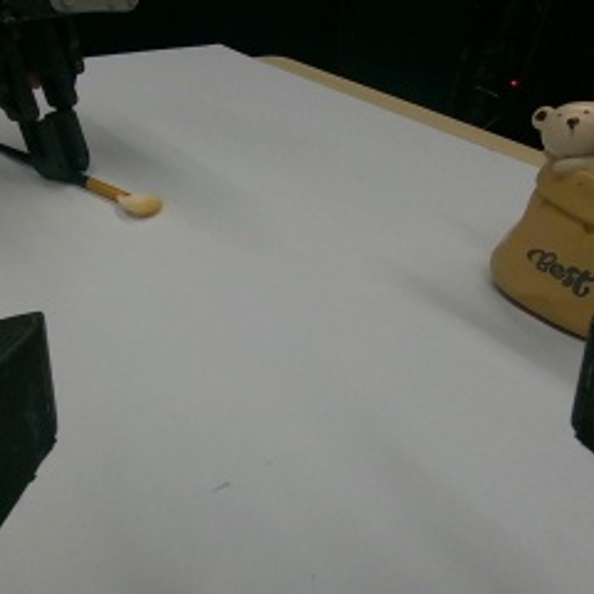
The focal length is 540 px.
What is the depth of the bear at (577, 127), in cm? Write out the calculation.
Actual size ~ 2.8 cm
Edges: (577, 102), (577, 169)
Size in pixels = 169 - 102 = 67 px
Distance = focal length * actual size / size in pixels = 540 * 2.8 / 67 = 22.6 cm
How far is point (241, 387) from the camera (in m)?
0.222
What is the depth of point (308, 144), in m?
0.447
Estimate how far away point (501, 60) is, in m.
1.839
